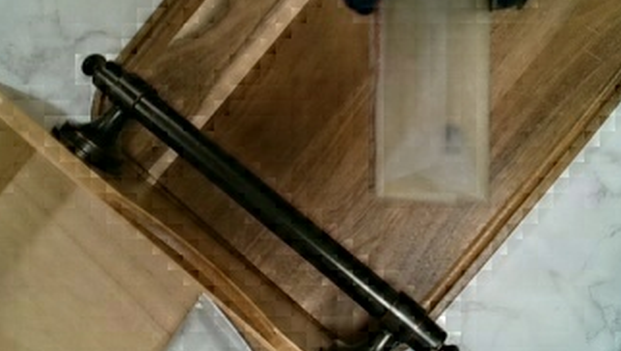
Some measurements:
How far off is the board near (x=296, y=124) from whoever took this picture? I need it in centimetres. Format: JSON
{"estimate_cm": 45.0}
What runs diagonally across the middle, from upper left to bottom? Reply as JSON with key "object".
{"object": "dark metal bar handle"}
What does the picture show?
A dark metal bar with round-based mounts lies across a brown wooden board on a white marbled surface, with a paler wooden piece at the left and a translucent gripper finger at the top.
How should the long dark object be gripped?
Across the middle of its bar.
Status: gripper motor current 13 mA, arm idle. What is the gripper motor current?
The gripper motor current is 13 mA.
